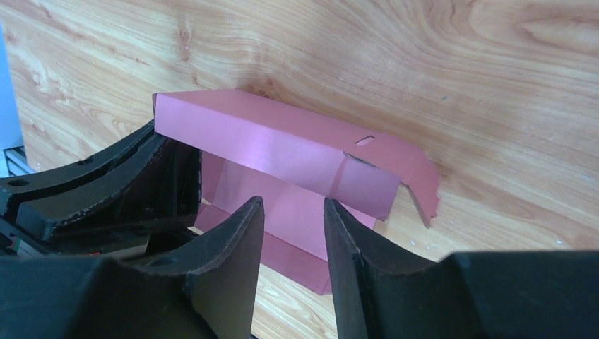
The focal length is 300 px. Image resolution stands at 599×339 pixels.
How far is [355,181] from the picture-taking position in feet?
0.452

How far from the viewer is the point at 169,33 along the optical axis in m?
0.264

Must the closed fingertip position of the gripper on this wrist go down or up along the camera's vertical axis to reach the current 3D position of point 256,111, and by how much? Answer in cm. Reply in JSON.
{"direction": "up", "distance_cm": 5.1}

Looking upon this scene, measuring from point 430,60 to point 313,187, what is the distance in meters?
0.106

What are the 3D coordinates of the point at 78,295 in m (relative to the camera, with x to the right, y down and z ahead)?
(-0.023, 0.013, 0.031)

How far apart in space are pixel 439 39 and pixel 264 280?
0.847 feet

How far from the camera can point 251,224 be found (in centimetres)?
10.8

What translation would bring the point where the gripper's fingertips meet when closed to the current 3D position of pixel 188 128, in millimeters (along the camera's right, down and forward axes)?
(-56, -40, 24)

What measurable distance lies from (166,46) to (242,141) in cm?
17.1

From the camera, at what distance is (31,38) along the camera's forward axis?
14.54 inches

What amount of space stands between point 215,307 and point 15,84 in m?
0.543

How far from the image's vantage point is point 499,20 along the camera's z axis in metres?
0.156

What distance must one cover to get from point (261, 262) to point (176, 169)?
0.312ft

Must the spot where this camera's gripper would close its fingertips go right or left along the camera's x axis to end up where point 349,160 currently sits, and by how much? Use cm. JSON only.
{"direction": "right", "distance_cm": 3.0}

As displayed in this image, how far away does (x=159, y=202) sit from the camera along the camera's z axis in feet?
0.644

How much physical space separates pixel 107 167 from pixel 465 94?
21.0 cm

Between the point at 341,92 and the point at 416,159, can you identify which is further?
the point at 341,92

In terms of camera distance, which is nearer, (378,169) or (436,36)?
(378,169)

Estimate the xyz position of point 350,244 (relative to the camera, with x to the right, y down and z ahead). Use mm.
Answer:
(15, 22, 86)

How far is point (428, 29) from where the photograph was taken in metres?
0.172

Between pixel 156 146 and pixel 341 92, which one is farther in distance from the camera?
pixel 341 92

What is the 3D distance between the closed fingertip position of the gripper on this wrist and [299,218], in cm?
9.2

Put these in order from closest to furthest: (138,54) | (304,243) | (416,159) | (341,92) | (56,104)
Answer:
(416,159) → (341,92) → (304,243) → (138,54) → (56,104)

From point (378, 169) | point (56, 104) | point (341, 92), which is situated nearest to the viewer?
point (378, 169)

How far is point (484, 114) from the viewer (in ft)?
0.567

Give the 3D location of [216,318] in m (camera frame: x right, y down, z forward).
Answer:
(-0.017, 0.032, 0.065)

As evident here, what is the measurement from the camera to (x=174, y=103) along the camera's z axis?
0.176 metres
